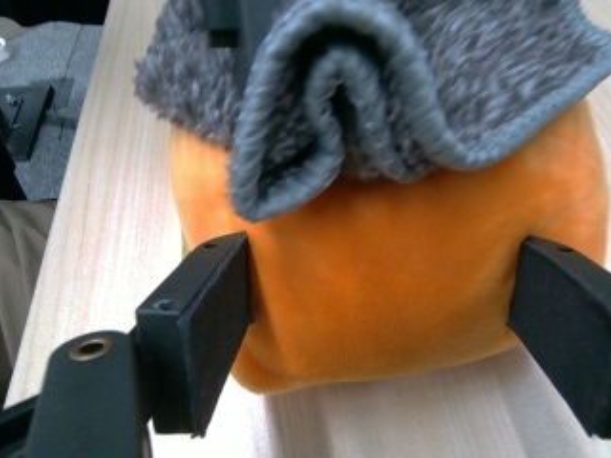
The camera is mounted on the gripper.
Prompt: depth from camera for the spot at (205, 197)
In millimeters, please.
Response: 89 millimeters

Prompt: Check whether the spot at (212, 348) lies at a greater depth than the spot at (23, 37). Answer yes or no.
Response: no

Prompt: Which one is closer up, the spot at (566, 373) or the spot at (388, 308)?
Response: the spot at (566, 373)

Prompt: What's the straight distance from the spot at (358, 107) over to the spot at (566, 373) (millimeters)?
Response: 60 millimeters

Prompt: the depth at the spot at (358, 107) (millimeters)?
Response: 68 millimeters

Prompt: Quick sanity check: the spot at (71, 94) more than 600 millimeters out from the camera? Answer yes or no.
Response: yes

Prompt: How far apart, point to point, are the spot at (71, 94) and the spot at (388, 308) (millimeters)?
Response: 1466 millimeters

